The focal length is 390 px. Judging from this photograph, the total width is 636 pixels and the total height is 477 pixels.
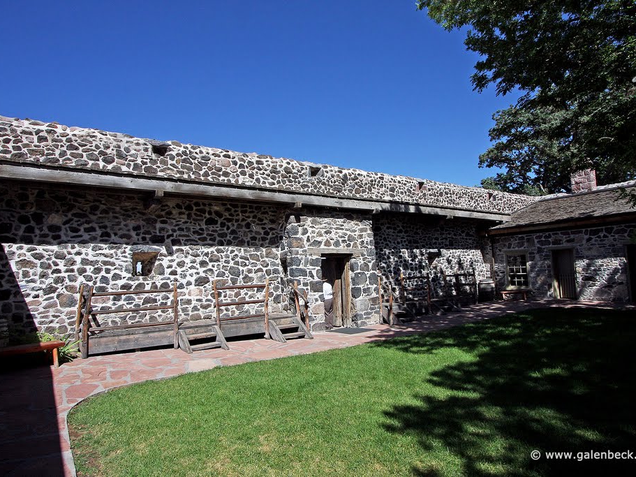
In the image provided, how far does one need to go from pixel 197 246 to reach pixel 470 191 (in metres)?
10.1

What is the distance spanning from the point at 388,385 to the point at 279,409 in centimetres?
143

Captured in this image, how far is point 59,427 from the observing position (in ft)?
12.4

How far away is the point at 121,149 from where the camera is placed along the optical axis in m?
7.67

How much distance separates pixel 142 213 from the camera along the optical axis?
26.9 ft

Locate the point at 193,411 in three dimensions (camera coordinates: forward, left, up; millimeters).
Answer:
(4135, 1308, -1815)

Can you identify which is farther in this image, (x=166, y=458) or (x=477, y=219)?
(x=477, y=219)

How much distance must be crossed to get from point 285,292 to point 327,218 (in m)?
2.10

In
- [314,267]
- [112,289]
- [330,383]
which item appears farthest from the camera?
[314,267]

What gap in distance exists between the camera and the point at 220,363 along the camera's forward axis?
6263mm

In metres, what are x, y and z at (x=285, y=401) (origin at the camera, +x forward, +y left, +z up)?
(4.35, 0.35, -1.81)

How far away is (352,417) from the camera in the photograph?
152 inches

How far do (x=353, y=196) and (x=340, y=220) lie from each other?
0.75 m

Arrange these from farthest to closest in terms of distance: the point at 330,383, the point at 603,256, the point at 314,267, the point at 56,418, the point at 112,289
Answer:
the point at 603,256 > the point at 314,267 > the point at 112,289 > the point at 330,383 > the point at 56,418

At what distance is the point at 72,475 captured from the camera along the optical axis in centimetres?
288

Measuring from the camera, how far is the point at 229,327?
8008 millimetres

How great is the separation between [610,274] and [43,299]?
14981 mm

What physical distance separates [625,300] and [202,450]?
43.7 ft

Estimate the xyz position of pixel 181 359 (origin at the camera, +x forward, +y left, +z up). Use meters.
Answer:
(6.60, 2.29, -2.03)

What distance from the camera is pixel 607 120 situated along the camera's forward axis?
26.4 feet

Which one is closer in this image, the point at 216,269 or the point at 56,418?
the point at 56,418

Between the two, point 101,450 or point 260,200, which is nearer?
point 101,450

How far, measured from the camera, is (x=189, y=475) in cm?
288
